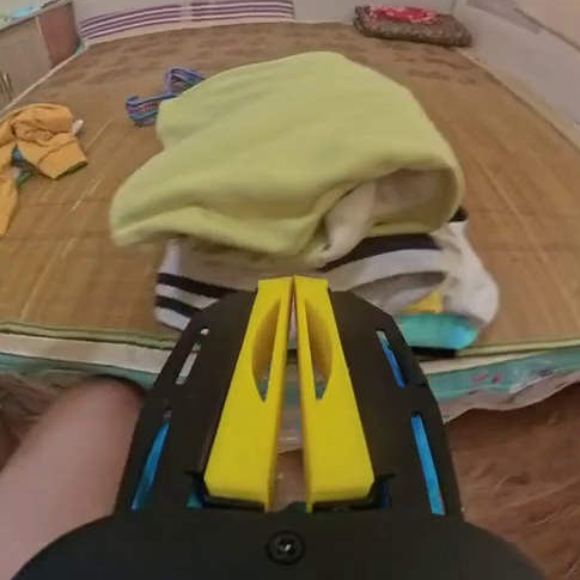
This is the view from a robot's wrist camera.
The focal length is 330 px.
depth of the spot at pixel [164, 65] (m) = 1.05
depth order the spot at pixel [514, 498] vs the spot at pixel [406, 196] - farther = spot at pixel [514, 498]
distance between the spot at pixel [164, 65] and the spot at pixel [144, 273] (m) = 1.07
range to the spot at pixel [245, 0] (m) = 1.42
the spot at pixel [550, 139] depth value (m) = 0.75
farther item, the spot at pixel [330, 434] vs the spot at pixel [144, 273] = spot at pixel [144, 273]
